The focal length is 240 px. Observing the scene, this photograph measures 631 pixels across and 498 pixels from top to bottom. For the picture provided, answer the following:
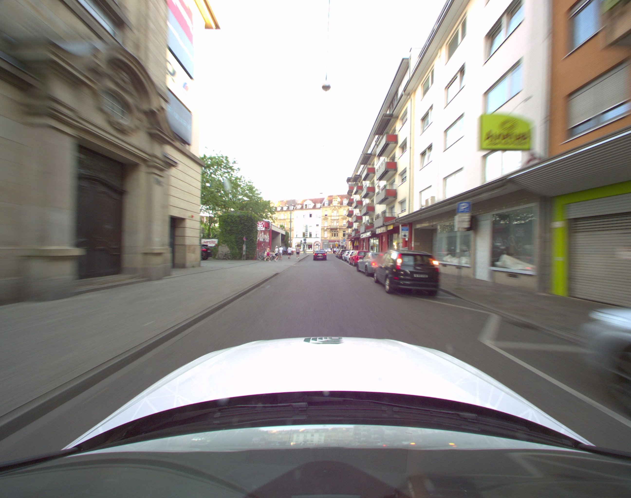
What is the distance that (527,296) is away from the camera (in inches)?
297

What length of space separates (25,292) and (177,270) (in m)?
7.93

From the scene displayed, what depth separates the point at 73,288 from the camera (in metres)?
6.12

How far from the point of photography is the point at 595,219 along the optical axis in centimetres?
770

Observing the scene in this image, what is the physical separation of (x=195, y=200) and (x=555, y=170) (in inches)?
692

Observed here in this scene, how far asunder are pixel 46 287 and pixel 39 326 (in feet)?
7.56

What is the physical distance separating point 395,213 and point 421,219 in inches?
239

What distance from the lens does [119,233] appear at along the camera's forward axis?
8.58m

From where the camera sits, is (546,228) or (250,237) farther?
(250,237)

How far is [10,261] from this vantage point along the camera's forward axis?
5.24 meters

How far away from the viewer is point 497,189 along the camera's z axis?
375 inches

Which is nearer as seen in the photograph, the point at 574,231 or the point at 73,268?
the point at 73,268

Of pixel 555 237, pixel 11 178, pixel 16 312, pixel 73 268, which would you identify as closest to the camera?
pixel 16 312

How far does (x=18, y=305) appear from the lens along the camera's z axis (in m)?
5.23

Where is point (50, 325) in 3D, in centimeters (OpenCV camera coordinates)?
(-467, 133, 410)

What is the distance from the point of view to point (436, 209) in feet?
44.6

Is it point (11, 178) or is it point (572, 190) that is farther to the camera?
point (572, 190)

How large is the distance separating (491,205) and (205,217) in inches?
2173

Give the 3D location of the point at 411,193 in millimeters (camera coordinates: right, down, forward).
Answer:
(7904, -4611, 20495)

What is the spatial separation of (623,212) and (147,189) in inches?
592

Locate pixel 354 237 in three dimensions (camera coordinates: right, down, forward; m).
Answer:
(7.42, -2.14, 51.13)

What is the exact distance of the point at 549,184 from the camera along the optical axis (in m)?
7.31

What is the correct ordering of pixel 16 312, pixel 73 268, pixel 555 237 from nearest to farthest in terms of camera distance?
pixel 16 312 → pixel 73 268 → pixel 555 237
